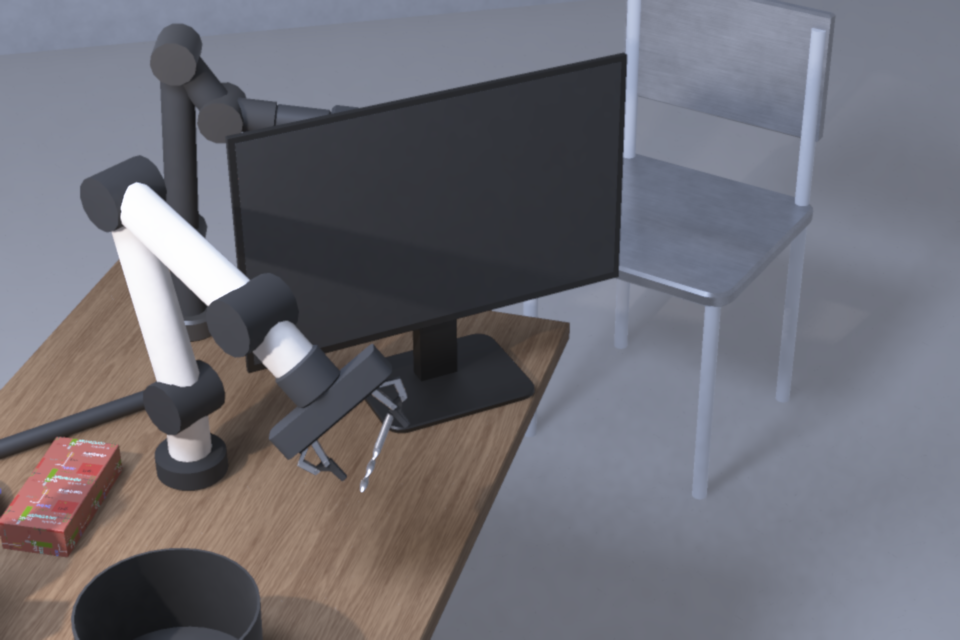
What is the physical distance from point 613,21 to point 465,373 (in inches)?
122.07

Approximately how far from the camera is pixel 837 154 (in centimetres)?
467.8

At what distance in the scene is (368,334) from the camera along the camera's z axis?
7.840 ft

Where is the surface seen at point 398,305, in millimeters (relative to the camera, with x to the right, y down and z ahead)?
(-107, -19, 2388)

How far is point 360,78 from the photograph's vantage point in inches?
200.32

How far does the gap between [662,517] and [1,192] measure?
2017 millimetres

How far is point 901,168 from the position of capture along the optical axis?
181.50 inches

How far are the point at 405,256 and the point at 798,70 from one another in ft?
4.234

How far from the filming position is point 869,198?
176.29 inches

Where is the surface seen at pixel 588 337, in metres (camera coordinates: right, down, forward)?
(0.236, 0.038, 3.955)

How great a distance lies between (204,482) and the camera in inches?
90.14

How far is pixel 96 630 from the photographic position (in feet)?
6.567

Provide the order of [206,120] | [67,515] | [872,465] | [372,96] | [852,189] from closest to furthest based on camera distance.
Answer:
[67,515], [206,120], [872,465], [852,189], [372,96]

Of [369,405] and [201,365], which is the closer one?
[201,365]

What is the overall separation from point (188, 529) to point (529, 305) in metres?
1.359

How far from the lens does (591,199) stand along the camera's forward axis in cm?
244.3

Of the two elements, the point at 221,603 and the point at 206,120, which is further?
the point at 206,120
